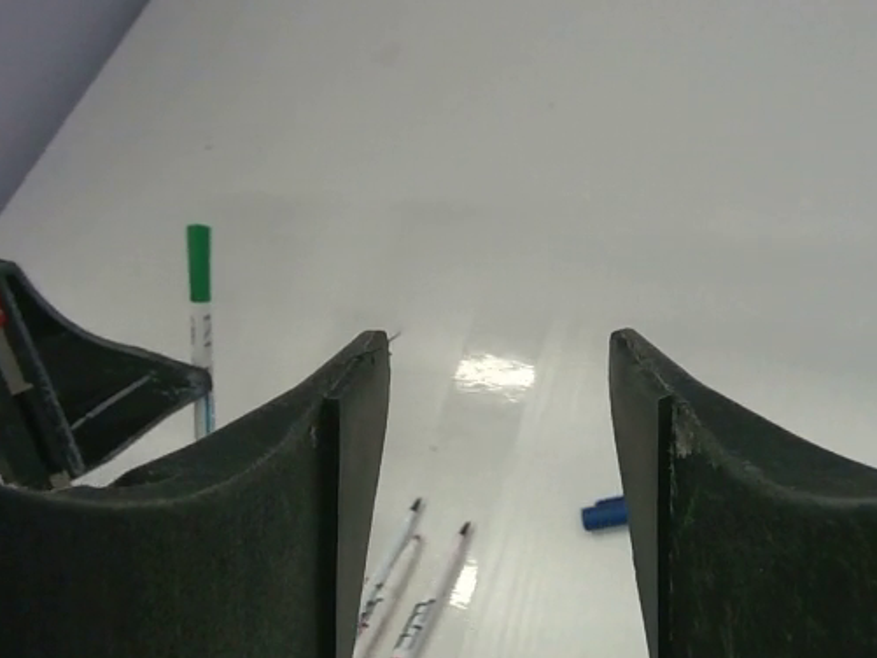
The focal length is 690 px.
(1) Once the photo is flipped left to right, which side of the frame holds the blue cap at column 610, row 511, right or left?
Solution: left
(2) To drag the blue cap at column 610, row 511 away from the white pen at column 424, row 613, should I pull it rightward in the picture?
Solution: yes
